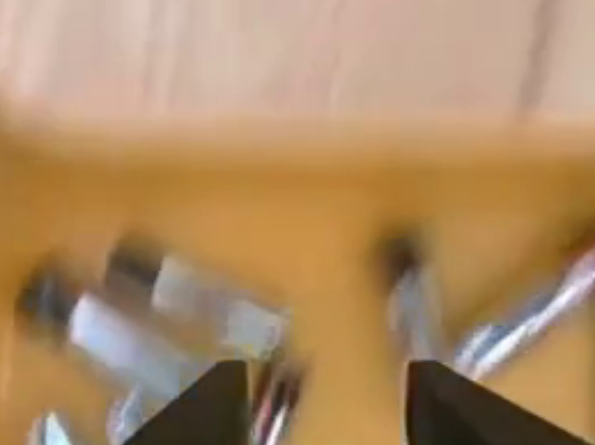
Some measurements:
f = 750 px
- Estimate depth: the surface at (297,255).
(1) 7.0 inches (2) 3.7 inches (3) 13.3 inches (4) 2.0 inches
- 1
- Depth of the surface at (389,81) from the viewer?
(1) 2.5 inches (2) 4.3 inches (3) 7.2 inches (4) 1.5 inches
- 3
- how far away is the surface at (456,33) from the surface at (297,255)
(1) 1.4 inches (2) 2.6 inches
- 2
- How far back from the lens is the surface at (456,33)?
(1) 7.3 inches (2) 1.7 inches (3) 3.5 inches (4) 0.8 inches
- 1
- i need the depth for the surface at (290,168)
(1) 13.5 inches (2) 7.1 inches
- 2
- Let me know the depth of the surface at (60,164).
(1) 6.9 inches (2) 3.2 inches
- 1
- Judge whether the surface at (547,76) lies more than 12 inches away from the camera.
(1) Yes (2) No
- 2
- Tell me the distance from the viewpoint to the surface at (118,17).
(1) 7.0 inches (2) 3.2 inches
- 1
